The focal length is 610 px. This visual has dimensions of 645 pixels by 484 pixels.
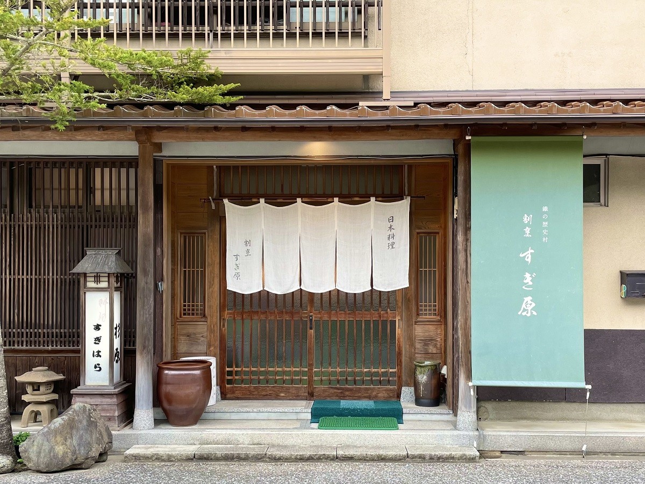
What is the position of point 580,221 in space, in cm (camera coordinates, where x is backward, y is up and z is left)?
(-707, 24, -298)

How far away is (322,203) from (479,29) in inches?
133

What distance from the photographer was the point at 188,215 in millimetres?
8945

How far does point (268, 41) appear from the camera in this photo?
856 centimetres

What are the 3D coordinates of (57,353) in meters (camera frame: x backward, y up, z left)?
(-8.23, -1.50, 3.56)

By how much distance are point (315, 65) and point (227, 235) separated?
2.60 meters

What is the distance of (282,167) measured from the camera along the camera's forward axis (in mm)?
8867

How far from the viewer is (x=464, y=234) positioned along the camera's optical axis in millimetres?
7422

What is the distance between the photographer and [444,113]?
6766mm

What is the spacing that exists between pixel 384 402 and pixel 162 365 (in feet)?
10.1

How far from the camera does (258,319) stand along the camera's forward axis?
8.94m

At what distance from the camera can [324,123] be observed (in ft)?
22.6

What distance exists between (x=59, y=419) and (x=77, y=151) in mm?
3616

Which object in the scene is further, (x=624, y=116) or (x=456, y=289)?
(x=456, y=289)

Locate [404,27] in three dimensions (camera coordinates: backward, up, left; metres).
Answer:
(-8.88, 3.12, -1.19)

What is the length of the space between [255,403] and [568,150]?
210 inches

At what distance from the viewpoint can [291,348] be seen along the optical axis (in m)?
8.93

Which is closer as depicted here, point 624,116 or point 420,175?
point 624,116

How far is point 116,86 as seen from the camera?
826 centimetres

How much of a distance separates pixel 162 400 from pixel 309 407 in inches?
79.8
